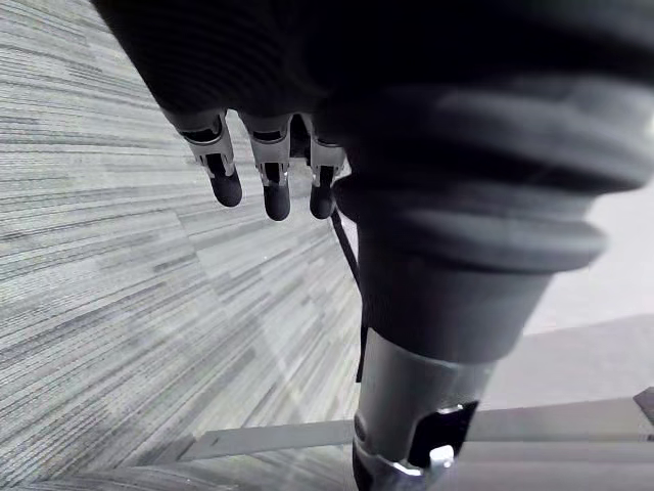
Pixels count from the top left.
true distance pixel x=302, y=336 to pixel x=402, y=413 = 34.5 inches.
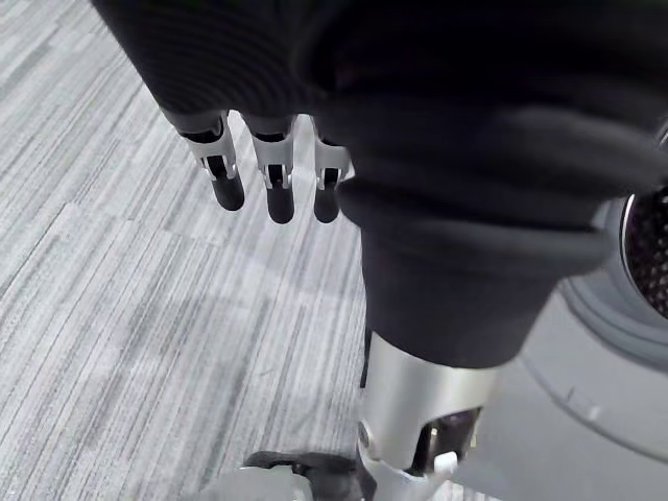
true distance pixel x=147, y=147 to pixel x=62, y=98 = 9.3 inches.
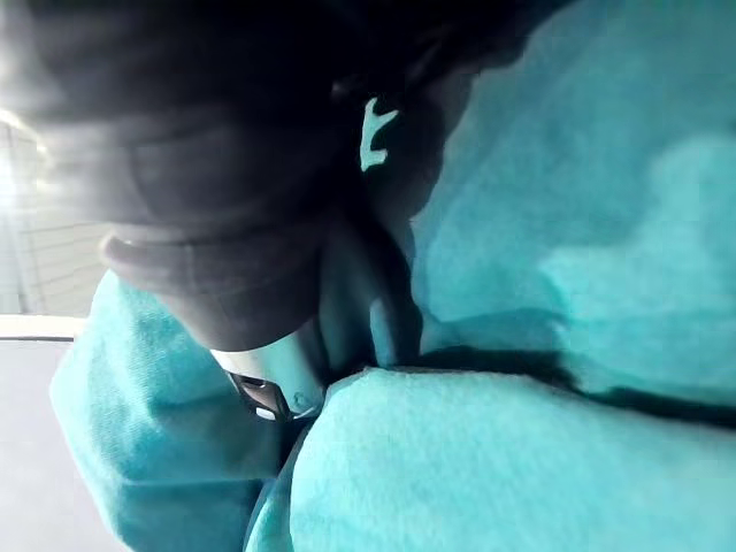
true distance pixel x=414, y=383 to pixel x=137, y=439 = 2.9 inches.
